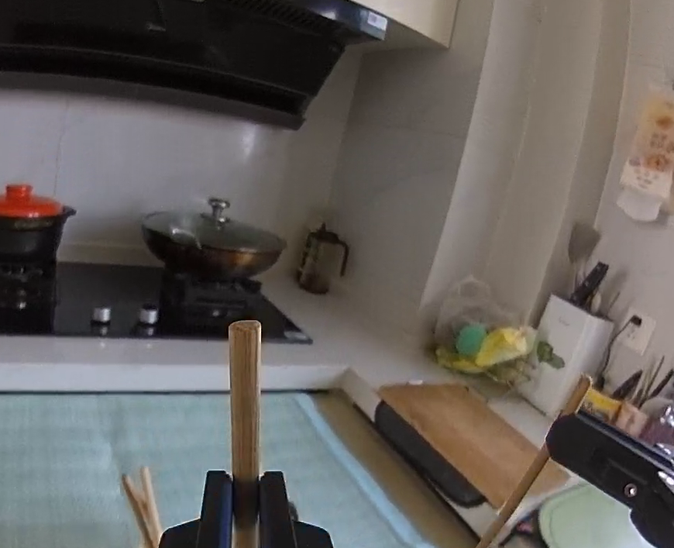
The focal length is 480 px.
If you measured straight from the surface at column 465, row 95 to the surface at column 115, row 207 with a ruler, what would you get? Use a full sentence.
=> As the crow flies, the surface at column 465, row 95 to the surface at column 115, row 207 is 90.3 cm.
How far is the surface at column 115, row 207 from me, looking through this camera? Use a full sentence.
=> Measured from the camera, the surface at column 115, row 207 is 114.0 cm away.
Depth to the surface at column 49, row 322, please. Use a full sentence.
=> Relative to the camera, the surface at column 49, row 322 sits at a depth of 72.6 cm.
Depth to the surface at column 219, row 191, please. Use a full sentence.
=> The surface at column 219, row 191 lies at roughly 128.2 cm from the camera.
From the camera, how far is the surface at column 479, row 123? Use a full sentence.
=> The camera is separated from the surface at column 479, row 123 by 102.9 cm.
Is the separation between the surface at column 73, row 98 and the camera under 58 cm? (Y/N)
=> N
